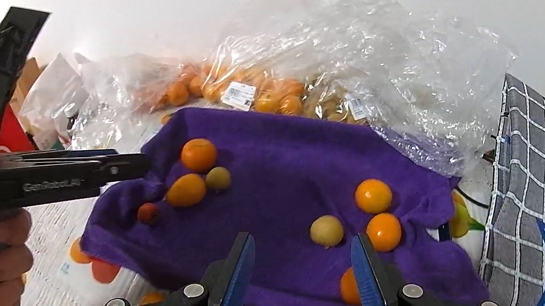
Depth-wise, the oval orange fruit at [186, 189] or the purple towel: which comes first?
The nearer to the camera, of the oval orange fruit at [186, 189] and the purple towel, is the oval orange fruit.

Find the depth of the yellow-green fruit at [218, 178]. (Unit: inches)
The z-distance from the camera to the yellow-green fruit at [218, 178] is 11in.

